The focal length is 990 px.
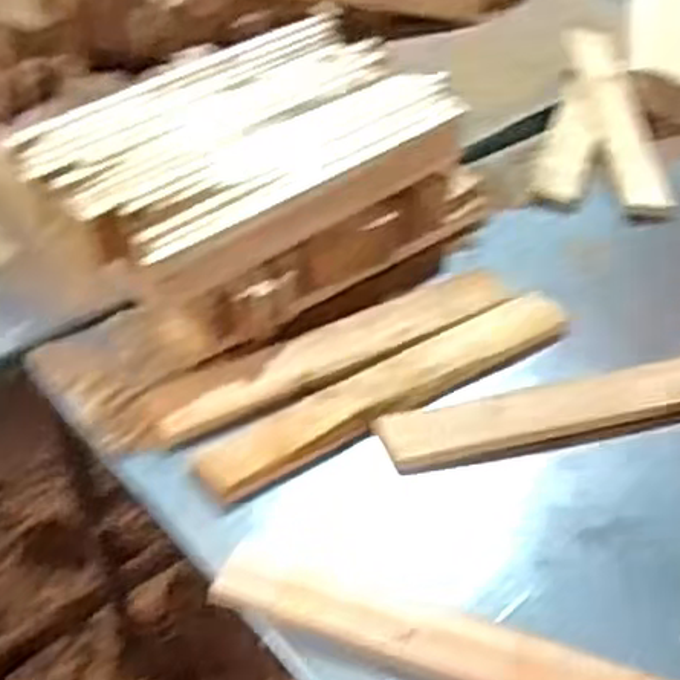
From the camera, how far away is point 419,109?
1.294 m

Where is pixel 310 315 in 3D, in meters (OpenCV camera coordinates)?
(-0.034, -0.025, 1.205)

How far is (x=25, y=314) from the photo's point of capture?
4.085 ft

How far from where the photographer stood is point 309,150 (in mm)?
1220

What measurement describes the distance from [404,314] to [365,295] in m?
0.056

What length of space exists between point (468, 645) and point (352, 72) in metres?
0.798

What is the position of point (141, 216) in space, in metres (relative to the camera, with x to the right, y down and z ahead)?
(-0.220, -0.132, 1.139)

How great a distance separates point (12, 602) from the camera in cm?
161.0

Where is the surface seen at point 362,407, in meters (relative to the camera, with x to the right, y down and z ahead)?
(0.026, 0.077, 1.089)

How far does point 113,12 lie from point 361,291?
0.595 m

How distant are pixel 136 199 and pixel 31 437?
832 mm

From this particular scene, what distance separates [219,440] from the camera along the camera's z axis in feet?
3.455

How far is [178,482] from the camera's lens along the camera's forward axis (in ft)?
3.338

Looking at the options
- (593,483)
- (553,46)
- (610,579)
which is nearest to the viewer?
(610,579)

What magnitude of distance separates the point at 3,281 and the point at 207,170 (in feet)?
0.979

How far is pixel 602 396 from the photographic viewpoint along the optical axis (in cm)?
111.6

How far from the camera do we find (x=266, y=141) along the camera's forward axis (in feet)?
3.958

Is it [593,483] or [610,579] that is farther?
[593,483]

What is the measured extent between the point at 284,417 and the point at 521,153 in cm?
63.8

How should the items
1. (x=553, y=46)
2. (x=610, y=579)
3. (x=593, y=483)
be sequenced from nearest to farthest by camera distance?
(x=610, y=579), (x=593, y=483), (x=553, y=46)

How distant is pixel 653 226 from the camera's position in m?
1.403
